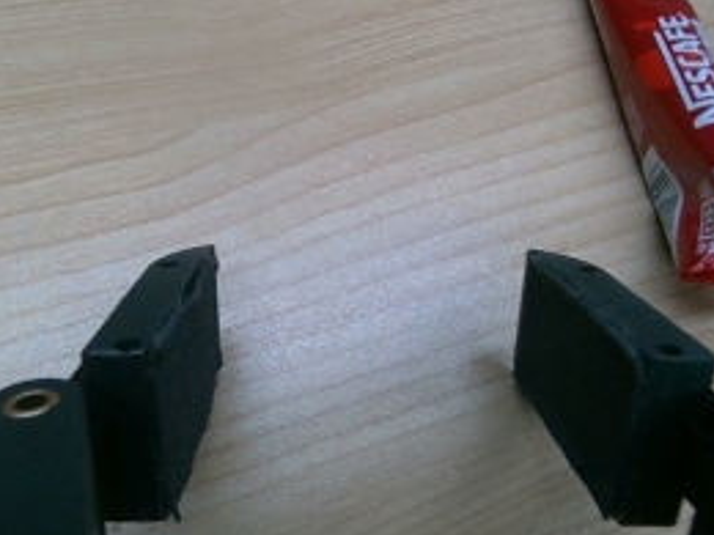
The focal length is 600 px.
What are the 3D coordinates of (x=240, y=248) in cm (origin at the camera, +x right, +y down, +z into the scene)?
(-2.4, -0.4, 12.0)

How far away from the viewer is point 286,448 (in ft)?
0.33

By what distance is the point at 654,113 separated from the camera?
0.438 ft

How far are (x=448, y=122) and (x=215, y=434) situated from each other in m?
0.09

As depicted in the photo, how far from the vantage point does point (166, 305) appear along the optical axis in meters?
0.07

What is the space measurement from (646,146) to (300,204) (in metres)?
0.08

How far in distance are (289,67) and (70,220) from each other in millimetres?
65

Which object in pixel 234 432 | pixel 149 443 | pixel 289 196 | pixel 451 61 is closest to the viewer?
pixel 149 443

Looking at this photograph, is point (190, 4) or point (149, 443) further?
point (190, 4)

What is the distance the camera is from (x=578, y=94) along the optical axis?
0.15 m

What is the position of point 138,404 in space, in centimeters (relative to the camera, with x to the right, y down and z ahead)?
(-2.5, 1.5, 6.6)

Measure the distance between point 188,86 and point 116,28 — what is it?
0.03 meters

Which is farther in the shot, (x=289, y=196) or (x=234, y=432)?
(x=289, y=196)

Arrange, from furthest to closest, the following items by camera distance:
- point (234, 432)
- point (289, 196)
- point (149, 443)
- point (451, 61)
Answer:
point (451, 61), point (289, 196), point (234, 432), point (149, 443)

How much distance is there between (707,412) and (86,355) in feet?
0.23

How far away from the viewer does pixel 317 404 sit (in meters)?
0.11

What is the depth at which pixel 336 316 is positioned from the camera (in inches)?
4.51

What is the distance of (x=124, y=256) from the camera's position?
116 mm

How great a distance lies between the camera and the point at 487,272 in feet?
0.40

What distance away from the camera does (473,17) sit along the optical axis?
6.41 inches

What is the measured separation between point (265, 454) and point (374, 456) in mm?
19

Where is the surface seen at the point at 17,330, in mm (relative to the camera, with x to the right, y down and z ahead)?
(-63, 12, 106)

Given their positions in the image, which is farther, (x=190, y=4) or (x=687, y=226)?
(x=190, y=4)
